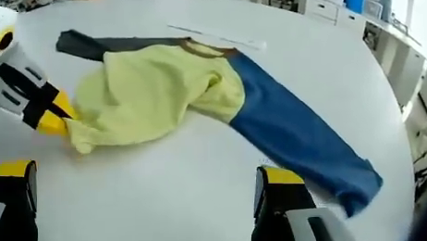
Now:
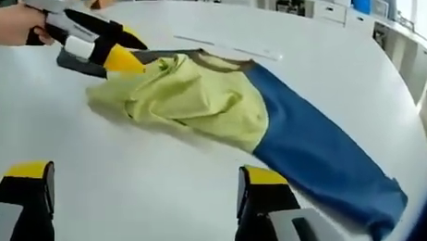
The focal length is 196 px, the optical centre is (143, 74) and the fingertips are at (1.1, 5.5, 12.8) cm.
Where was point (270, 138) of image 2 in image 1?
[246, 112]
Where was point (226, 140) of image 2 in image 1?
[206, 112]
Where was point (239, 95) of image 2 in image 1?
[220, 76]
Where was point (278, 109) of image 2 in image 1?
[255, 90]
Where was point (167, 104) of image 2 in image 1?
[157, 84]
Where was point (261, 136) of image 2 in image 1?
[237, 110]
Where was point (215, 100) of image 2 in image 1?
[198, 81]
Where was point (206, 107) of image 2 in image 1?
[190, 84]
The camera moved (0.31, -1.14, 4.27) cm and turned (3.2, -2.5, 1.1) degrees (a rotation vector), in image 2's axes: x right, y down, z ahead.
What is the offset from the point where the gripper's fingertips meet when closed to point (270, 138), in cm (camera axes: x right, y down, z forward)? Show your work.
Match in image 1: (246, 112)
Lens distortion: too large to triangulate
Depth by eye ≈ 18.1 cm
Right of the camera ≈ 14.5 cm
Down from the camera ≈ 7.3 cm
From the fingertips = (right, down, depth) − fingertips = (14.5, 7.3, 18.1) − (1.1, 5.5, 12.8) = (13.4, 1.8, 5.3) cm
Between the fingers? no
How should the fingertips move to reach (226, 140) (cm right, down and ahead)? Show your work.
Match in image 1: (206, 112)
Lens distortion: too large to triangulate
Depth by eye ≈ 20.3 cm
Right of the camera ≈ 9.7 cm
Down from the camera ≈ 7.6 cm
From the fingertips = (right, down, depth) − fingertips = (9.7, 7.6, 20.3) − (1.1, 5.5, 12.8) = (8.6, 2.1, 7.5) cm
Between the fingers? no
